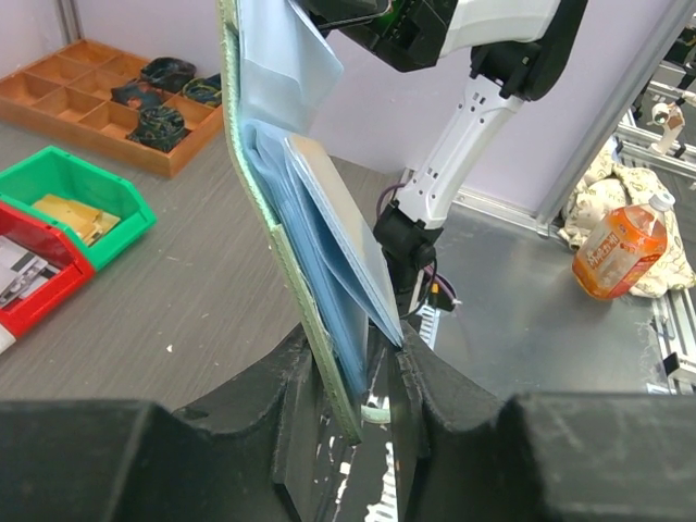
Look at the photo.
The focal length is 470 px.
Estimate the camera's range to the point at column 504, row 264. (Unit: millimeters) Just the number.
829
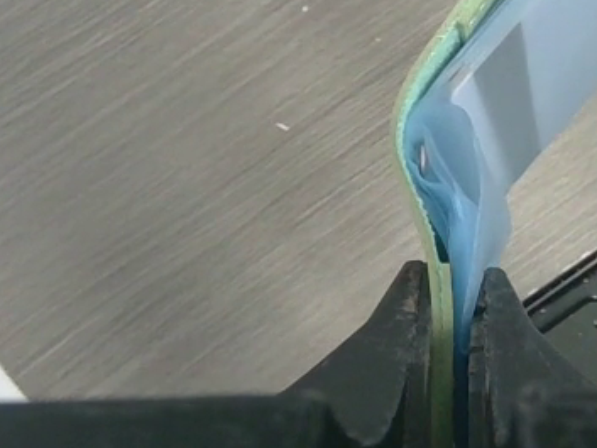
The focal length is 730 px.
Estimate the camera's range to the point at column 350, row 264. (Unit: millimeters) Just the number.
443
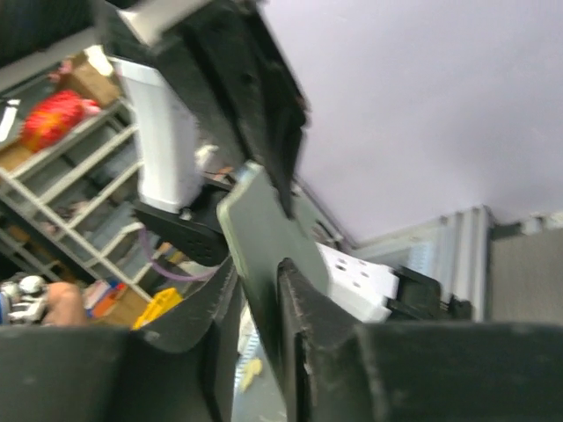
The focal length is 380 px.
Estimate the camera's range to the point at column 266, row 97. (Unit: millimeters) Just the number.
229
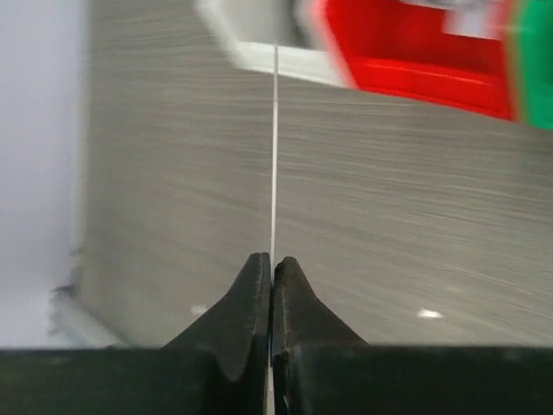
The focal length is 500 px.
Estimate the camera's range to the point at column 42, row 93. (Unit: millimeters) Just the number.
781
